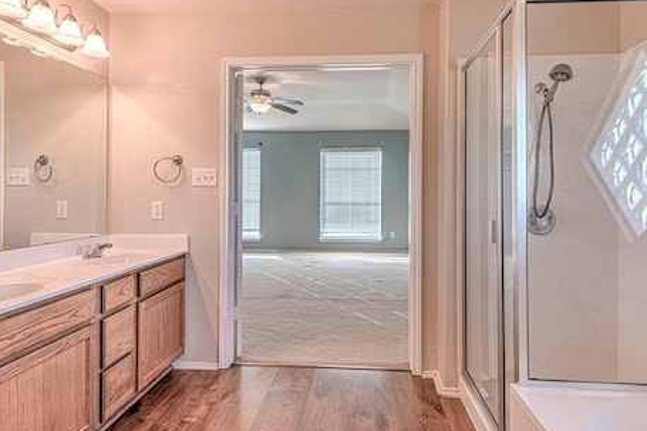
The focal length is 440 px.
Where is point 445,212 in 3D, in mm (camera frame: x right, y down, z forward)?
(757, -21, 2714)

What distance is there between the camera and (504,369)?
1995mm

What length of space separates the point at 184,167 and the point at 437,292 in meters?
1.87

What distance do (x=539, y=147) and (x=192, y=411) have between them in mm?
2291

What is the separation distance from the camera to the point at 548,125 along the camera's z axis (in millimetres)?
2224

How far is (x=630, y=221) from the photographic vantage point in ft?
7.67

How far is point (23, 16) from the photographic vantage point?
2163mm

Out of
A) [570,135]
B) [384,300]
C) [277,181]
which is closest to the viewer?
[570,135]

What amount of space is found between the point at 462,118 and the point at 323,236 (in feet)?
19.6

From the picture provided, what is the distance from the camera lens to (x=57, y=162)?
8.28 ft

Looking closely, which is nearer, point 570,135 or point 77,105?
point 570,135

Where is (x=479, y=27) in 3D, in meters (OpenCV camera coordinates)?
(0.94, -1.12, 2.56)

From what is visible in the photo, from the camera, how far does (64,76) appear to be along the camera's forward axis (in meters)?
2.58

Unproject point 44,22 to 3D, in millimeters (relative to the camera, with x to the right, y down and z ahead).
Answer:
(-1468, -1022, 2286)

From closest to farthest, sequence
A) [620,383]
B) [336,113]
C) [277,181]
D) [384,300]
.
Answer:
[620,383] < [384,300] < [336,113] < [277,181]

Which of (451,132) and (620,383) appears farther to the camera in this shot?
(451,132)

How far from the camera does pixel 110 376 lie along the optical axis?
2.18 m

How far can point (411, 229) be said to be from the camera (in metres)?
2.87

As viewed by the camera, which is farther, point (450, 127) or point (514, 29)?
point (450, 127)

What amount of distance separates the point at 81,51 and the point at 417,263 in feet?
8.19

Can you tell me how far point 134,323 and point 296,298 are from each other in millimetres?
2700

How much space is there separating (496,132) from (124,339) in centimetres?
213
